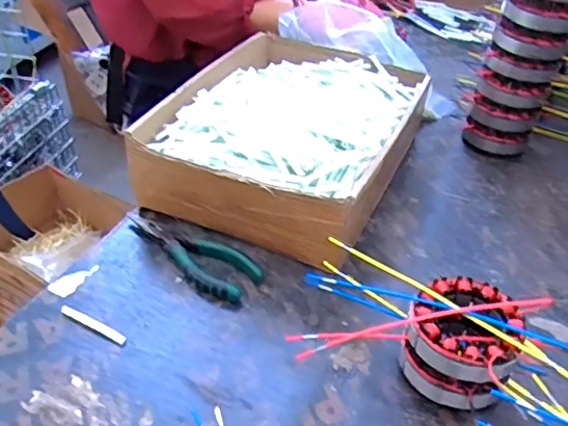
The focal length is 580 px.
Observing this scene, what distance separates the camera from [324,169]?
0.563 metres

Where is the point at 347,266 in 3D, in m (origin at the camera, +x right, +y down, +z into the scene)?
(0.063, 0.053, 0.572)

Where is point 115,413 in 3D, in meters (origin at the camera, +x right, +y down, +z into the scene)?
(-0.125, 0.148, 0.432)

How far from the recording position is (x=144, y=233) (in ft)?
1.891

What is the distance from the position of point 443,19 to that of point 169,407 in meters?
0.944

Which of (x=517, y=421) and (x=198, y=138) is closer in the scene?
(x=517, y=421)

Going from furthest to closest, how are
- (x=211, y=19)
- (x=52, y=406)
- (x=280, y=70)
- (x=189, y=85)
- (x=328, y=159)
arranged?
1. (x=211, y=19)
2. (x=280, y=70)
3. (x=189, y=85)
4. (x=328, y=159)
5. (x=52, y=406)

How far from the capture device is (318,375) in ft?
1.527

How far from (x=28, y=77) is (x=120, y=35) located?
38.5 centimetres

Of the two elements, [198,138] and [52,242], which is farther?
[52,242]

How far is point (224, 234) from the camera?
1.922ft

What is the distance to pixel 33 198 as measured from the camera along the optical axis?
3.638 ft

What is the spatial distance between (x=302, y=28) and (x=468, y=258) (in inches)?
15.41

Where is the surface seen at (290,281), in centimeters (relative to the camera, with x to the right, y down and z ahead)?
(0.6, 6.4, 55.0)

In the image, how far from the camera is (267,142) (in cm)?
56.2

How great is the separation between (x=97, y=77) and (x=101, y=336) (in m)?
0.710

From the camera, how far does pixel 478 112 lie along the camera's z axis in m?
0.731

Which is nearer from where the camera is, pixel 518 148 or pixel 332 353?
pixel 332 353

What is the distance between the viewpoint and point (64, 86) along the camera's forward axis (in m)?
1.924

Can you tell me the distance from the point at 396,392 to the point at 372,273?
137mm

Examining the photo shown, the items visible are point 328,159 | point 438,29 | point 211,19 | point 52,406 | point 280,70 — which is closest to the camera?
point 52,406

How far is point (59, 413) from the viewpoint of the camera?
433 millimetres

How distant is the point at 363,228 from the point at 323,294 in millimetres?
108
